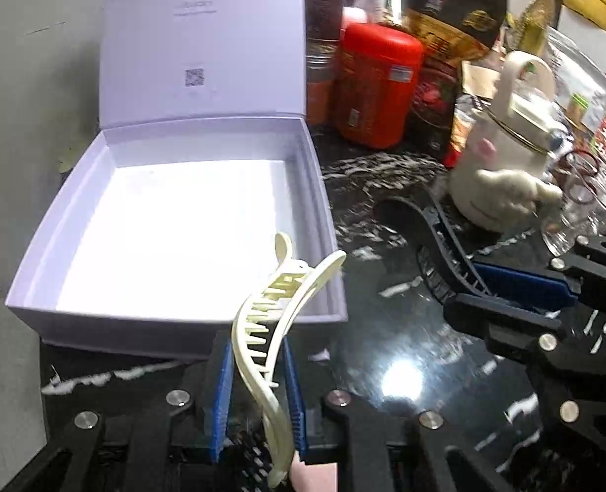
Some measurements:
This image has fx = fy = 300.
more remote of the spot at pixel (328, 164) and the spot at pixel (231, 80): the spot at pixel (328, 164)
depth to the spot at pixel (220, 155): 32 centimetres
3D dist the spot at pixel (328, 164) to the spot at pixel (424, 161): 14 centimetres
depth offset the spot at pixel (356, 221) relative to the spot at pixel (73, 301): 10 centimetres
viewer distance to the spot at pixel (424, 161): 38 centimetres
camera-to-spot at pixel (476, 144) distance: 26 centimetres
